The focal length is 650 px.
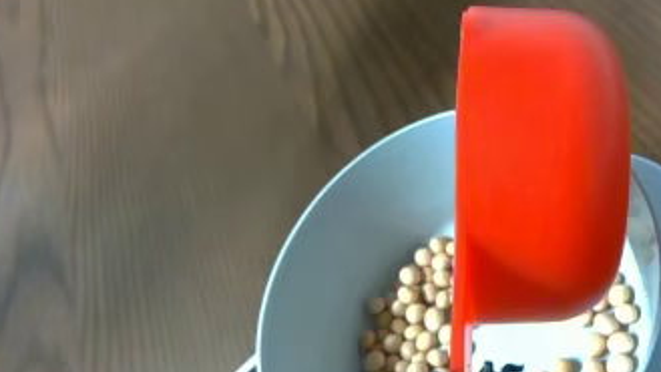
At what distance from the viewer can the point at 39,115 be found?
0.59 metres

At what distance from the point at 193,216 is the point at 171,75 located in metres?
0.15

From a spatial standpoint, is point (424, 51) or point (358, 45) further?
point (358, 45)

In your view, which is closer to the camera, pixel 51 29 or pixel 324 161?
pixel 324 161

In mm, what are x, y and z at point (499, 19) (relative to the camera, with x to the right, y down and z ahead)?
(31, -31, 117)

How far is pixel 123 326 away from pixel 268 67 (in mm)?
182

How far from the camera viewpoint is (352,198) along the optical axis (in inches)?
8.65

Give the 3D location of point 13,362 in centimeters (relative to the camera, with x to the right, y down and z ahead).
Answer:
(-18.4, 10.5, 42.1)

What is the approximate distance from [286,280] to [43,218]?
339 millimetres

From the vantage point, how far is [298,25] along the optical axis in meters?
0.45

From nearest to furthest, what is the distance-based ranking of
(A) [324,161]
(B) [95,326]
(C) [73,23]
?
(A) [324,161]
(B) [95,326]
(C) [73,23]

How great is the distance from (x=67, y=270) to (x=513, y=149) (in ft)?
1.30

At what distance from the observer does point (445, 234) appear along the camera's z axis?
8.97 inches

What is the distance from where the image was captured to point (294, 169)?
1.219 feet

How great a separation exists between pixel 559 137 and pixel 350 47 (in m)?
0.31

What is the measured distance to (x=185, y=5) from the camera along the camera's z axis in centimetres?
55.9

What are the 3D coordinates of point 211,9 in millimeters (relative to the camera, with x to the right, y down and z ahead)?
(-88, -136, 530)

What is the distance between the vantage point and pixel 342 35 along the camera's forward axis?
41.5 centimetres

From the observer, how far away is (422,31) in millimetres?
374

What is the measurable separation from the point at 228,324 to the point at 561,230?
0.26 metres

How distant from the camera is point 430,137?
0.21 m

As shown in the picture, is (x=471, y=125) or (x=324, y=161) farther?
(x=324, y=161)

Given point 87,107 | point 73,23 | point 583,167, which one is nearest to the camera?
point 583,167
